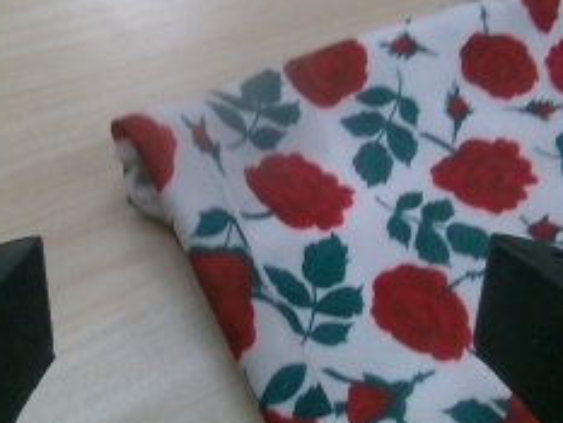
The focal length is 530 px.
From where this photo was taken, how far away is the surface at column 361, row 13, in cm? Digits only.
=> 26.1
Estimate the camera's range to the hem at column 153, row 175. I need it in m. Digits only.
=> 0.156
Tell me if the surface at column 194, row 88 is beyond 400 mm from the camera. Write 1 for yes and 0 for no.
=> 0
